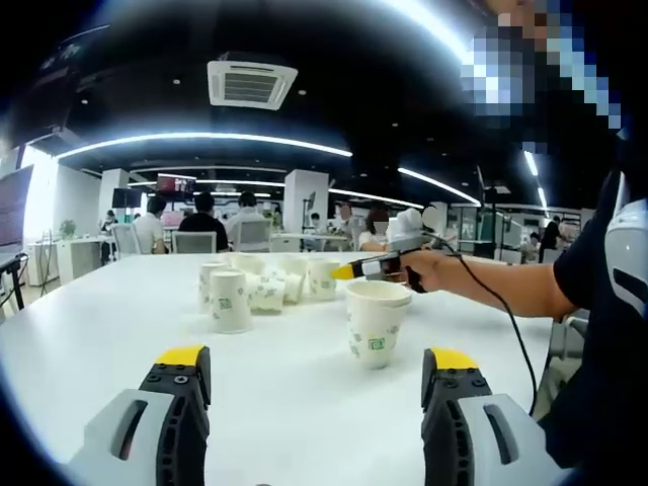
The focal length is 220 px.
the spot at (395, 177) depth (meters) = 4.97
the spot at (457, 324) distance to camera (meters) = 0.30
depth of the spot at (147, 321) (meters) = 0.25
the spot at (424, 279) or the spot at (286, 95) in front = spot at (424, 279)
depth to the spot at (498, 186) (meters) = 3.94
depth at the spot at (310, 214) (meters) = 4.69
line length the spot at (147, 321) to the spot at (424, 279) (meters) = 0.48
